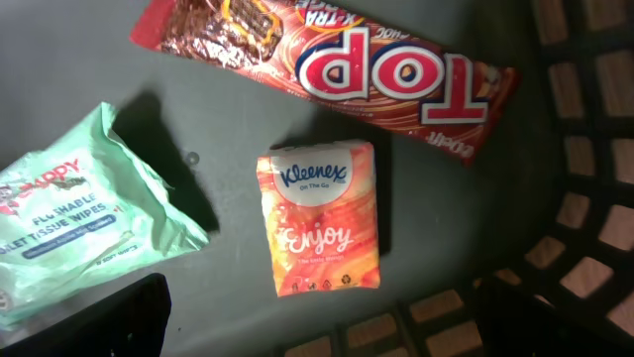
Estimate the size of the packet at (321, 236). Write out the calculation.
True size ≈ 6.9 cm
Opposite edges: (313, 147), (327, 289)
Apparent size = √((327 − 313)² + (289 − 147)²) = 143 px
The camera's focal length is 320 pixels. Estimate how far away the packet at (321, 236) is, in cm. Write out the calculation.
Depth = focal length × true size / apparent size = 320 × 6.9 / 143 = 15.4 cm
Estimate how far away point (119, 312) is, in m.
0.07
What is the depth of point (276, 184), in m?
0.14
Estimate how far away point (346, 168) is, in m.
0.14
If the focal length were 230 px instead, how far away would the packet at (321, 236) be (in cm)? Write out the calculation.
Depth = focal length × true size / apparent size = 230 × 6.9 / 143 = 11.1 cm
